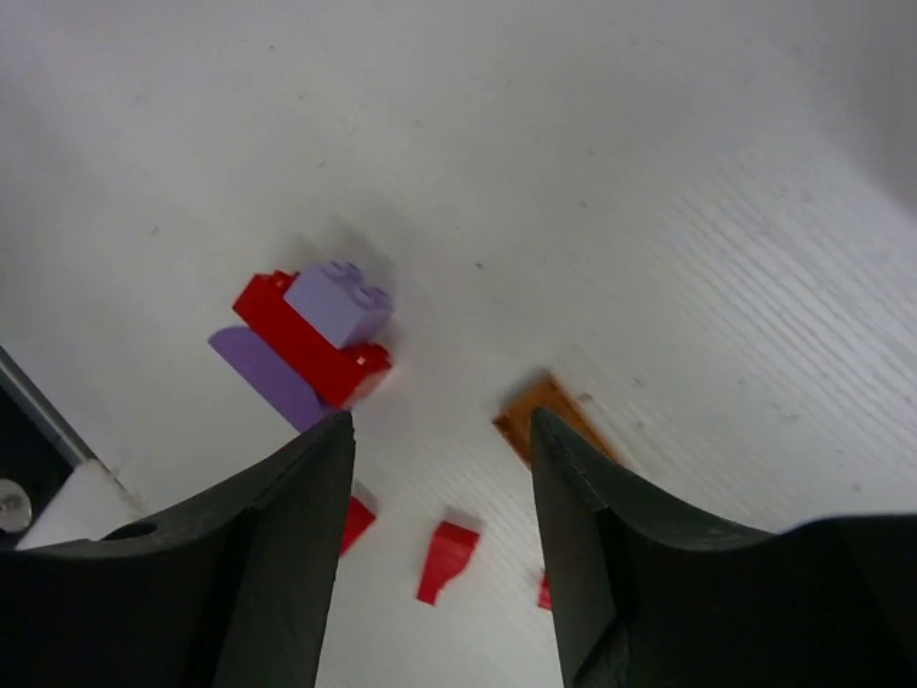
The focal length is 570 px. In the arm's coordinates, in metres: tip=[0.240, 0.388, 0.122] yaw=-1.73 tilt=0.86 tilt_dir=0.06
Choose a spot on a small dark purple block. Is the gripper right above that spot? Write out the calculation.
Small dark purple block: at (244, 350)
Where the gripper would land: (504, 383)
Offset right in the image: about -0.104 m
Offset up in the image: about 0.016 m
Image right, in the arm's axes = (cos(yaw), sin(yaw)) = (cos(-1.73), sin(-1.73)) = (-0.159, -0.987)
Image up, in the arm's axes = (-sin(yaw), cos(yaw)) = (0.987, -0.159)
Move = offset right * image right + offset up * image up = -0.104 * (-0.159, -0.987) + 0.016 * (0.987, -0.159) = (0.032, 0.100) m
Goal = tip + move = (0.240, 0.388) + (0.032, 0.100) = (0.272, 0.488) m
Distance to move = sqrt(0.032^2 + 0.100^2) = 0.105 m
Lined up (within 0.02 m)? 0.105 >= 0.02, so no
